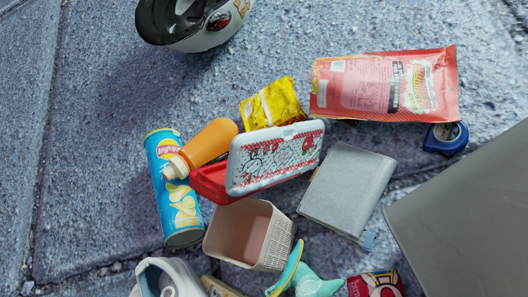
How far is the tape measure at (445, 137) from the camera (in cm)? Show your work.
Endpoints: (423, 139), (468, 139)
Actual size ≈ 6.2 cm
Apparent size = 468 − 423 = 45 px
Focal length ≈ 380 px
Distance = focal length × actual size ÷ apparent size = 380 × 6.2 ÷ 45 = 52.4 cm
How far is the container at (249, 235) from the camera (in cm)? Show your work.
Endpoints: (211, 219), (291, 247)
Actual size ≈ 12.2 cm
Apparent size = √((291 − 211)² + (247 − 219)²) = 85 px
Distance = focal length × actual size ÷ apparent size = 380 × 12.2 ÷ 85 = 54.5 cm
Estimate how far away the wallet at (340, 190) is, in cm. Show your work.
Endpoints: (366, 150), (326, 227)
Actual size ≈ 12.6 cm
Apparent size = √((366 − 326)² + (227 − 150)²) = 87 px
Distance = focal length × actual size ÷ apparent size = 380 × 12.6 ÷ 87 = 55.0 cm
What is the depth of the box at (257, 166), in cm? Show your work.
Endpoints: (190, 186), (324, 133)
Actual size ≈ 20.4 cm
Apparent size = √((324 − 190)² + (186 − 133)²) = 144 px
Distance = focal length × actual size ÷ apparent size = 380 × 20.4 ÷ 144 = 53.8 cm
